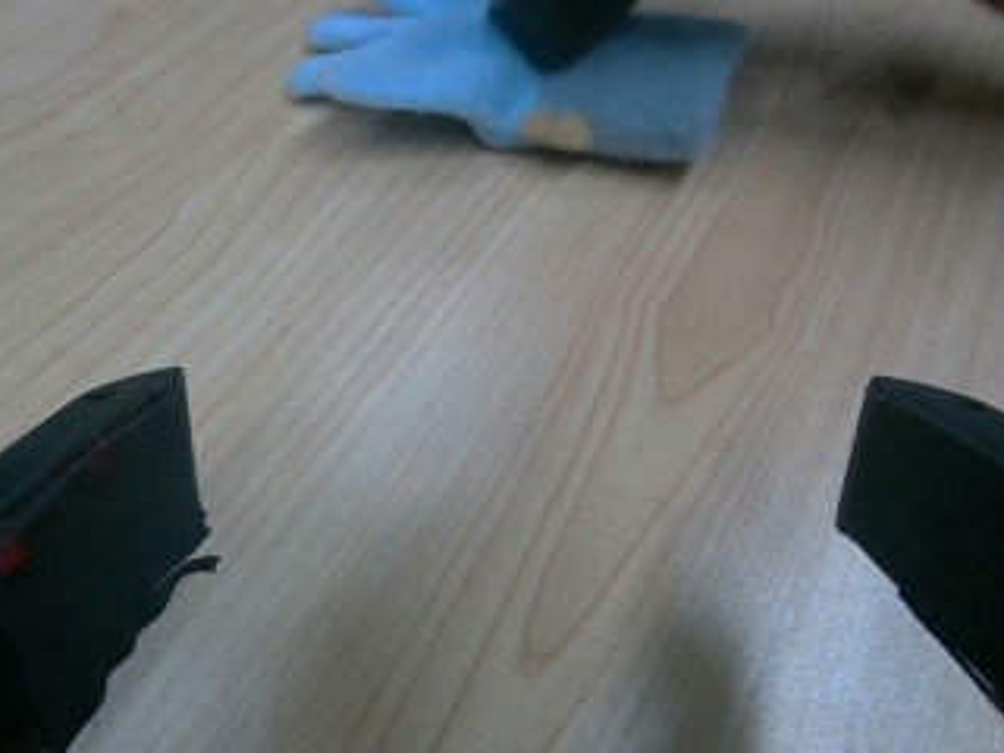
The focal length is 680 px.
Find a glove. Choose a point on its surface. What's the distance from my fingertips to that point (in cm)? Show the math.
Where the fingertips would meet: at (513, 422), depth ~ 11.4 cm
Glove: at (425, 58), depth ~ 18.4 cm
Ahead = object depth - fingertip depth = 18.4 - 11.4 = 7.0 cm
Right of the fingertips ~ -1.8 cm
Down from the fingertips ~ -9.4 cm
Total distance = sqrt(ahead**2 + right**2 + down**2) = sqrt(7.0**2 + (-1.8)**2 + (-9.4)**2) = 11.9 cm
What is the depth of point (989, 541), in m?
0.069
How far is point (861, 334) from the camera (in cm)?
14.9
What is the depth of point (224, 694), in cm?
10.9
